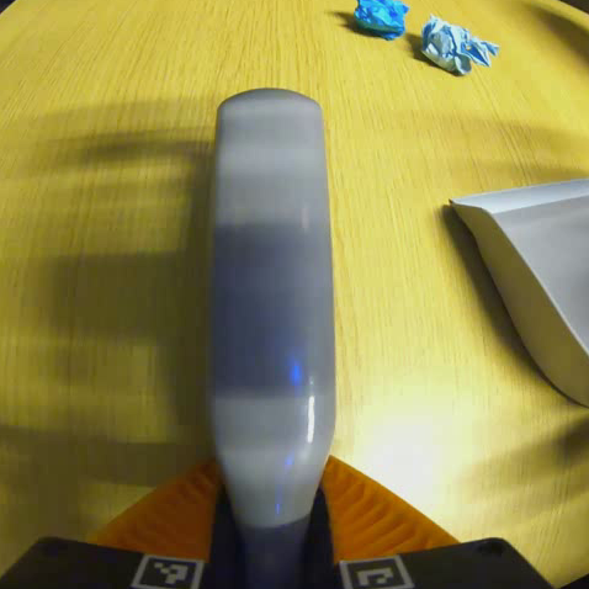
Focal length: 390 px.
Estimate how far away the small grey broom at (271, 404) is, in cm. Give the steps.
Actual size ≈ 3.5 cm
Endpoints: (208, 404), (334, 404)
Size in pixels = 334 - 208 = 126 px
Depth = focal length · actual size / size in pixels = 390 · 3.5 / 126 = 10.8 cm
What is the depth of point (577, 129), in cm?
20.6
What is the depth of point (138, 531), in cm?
8.2
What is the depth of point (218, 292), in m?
0.109
